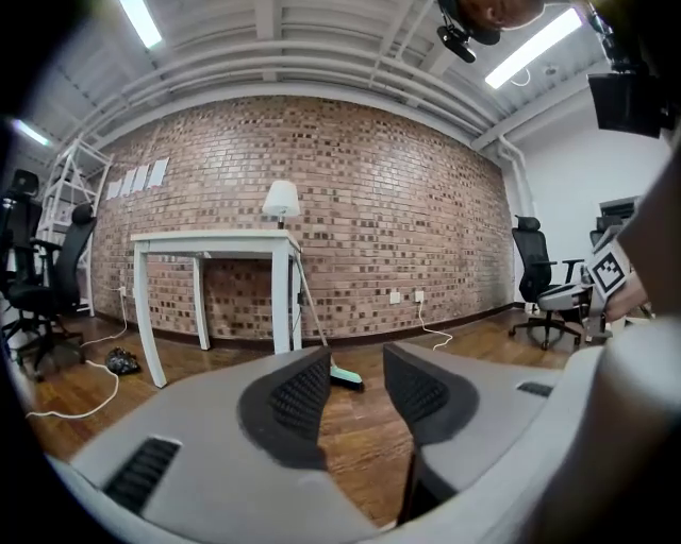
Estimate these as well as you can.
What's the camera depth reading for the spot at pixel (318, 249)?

113.6 cm

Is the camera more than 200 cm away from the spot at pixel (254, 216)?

No

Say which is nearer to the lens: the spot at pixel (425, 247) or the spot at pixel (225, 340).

The spot at pixel (225, 340)

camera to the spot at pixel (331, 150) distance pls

115.6 cm

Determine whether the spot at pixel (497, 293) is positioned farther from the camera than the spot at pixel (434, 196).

Yes

